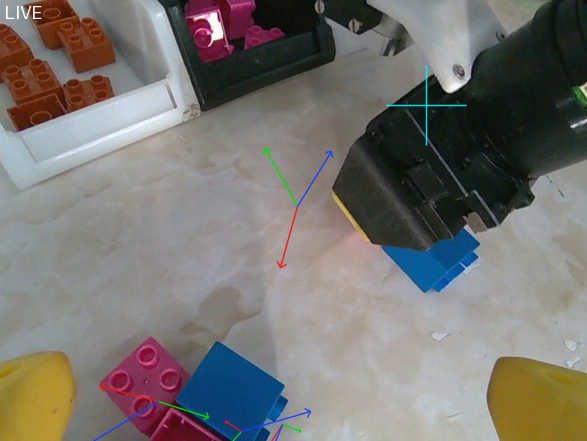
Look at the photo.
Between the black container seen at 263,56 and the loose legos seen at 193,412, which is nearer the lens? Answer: The loose legos.
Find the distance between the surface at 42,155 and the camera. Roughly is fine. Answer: ~23 centimeters.
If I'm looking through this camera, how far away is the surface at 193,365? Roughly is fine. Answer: ~22 centimeters.
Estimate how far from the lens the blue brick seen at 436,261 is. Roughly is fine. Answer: ~24 centimeters.
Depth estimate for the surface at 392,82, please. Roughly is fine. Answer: ~36 centimeters.
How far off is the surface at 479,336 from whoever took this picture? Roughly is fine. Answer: ~25 centimeters.
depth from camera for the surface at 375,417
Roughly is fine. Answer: ~22 centimeters.
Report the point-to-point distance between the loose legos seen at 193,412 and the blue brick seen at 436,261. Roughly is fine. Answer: ~15 centimeters.
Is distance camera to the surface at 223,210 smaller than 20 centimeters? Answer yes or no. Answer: No.
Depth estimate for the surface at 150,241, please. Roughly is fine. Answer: ~25 centimeters.
